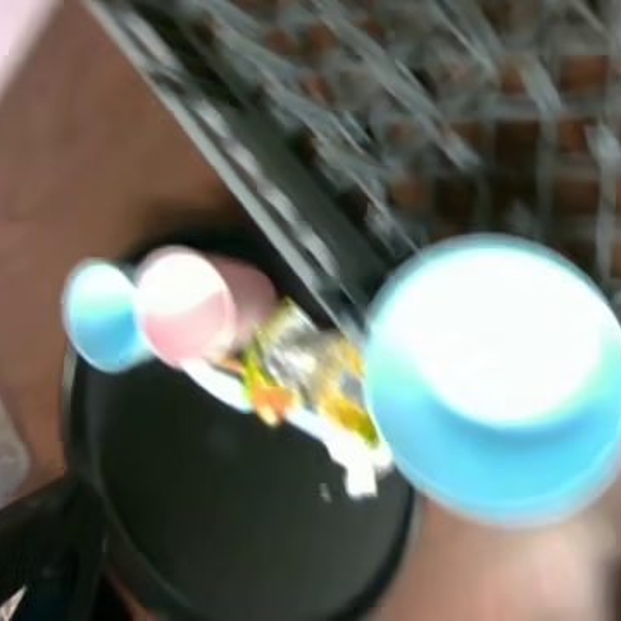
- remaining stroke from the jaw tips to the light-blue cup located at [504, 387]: 7 inches
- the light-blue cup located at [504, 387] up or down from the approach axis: down
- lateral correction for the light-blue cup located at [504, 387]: right
